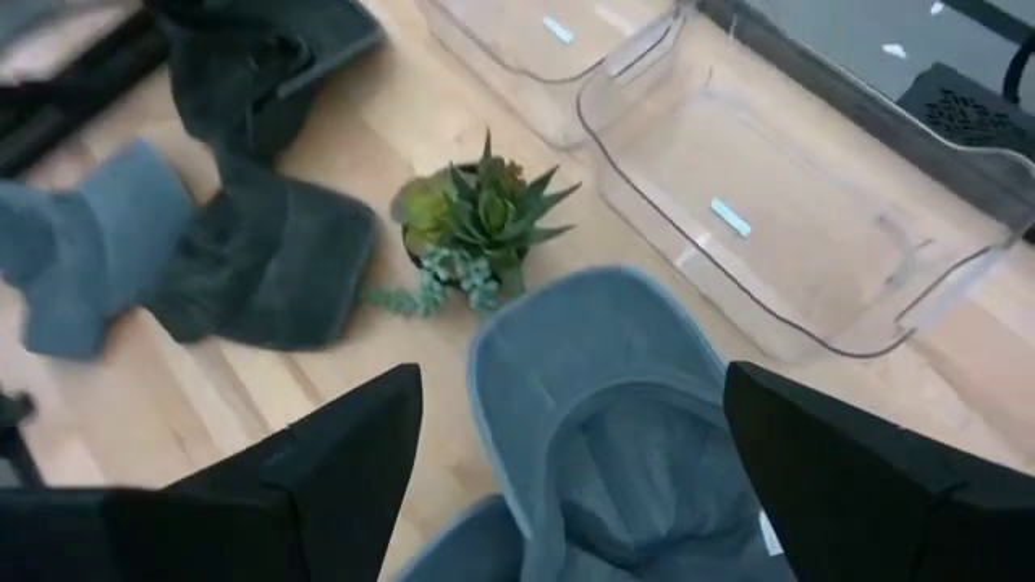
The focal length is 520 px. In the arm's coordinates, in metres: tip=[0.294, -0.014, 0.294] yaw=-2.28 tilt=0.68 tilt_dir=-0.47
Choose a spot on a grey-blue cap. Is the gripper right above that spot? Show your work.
Grey-blue cap: at (623, 411)
Where the gripper would land: (605, 432)
Gap right in the image ≈ 0.014 m
Gap up in the image ≈ 0.015 m
Image right, in the arm's axes = (cos(yaw), sin(yaw)) = (cos(-2.28), sin(-2.28)) = (-0.651, -0.759)
Image up, in the arm's axes = (-sin(yaw), cos(yaw)) = (0.759, -0.651)
Move = gap right × image right + gap up × image up = 0.014 × (-0.651, -0.759) + 0.015 × (0.759, -0.651) = (0.002, -0.020) m
New position = tip + move = (0.294, -0.014) + (0.002, -0.020) = (0.296, -0.034) m
Length of the move = √(0.002² + (-0.020)²) = 0.02010 m
Lined up (within 0.02 m)? 0.02010 ≥ 0.02, so no
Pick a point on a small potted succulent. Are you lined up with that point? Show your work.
Small potted succulent: at (474, 219)
Where the gripper would land: (605, 432)
Gap right in the image ≈ -0.080 m
Gap up in the image ≈ 0.138 m
Image right, in the arm's axes = (cos(yaw), sin(yaw)) = (cos(-2.28), sin(-2.28)) = (-0.651, -0.759)
Image up, in the arm's axes = (-sin(yaw), cos(yaw)) = (0.759, -0.651)
Move = gap right × image right + gap up × image up = -0.080 × (-0.651, -0.759) + 0.138 × (0.759, -0.651) = (0.157, -0.029) m
New position = tip + move = (0.294, -0.014) + (0.157, -0.029) = (0.451, -0.043) m
Length of the move = √(0.157² + (-0.029)²) = 0.160 m
Lined up (within 0.02 m)? 0.160 ≥ 0.02, so no
